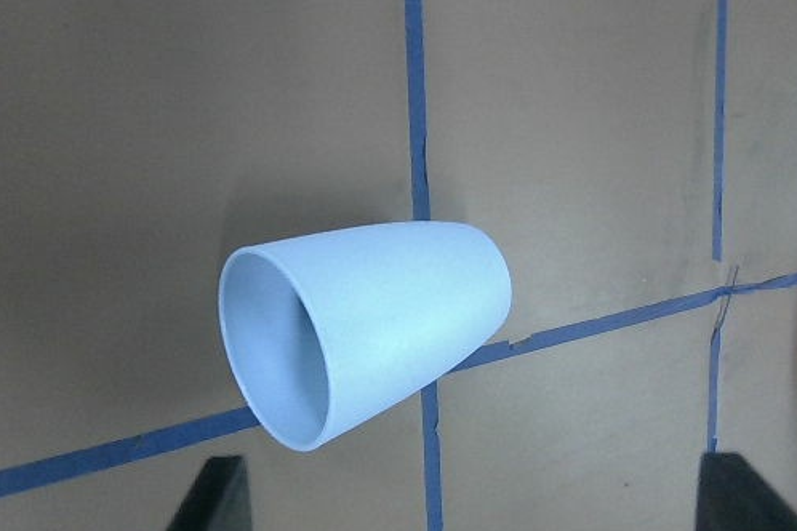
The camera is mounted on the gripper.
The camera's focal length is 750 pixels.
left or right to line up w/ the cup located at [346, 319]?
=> Aligning the TCP with the cup located at [346, 319] requires a shift to the left.
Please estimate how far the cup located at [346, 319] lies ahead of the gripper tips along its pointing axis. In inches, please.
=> The remaining forward travel before the fingers are even with the cup located at [346, 319] is 4.2 in.
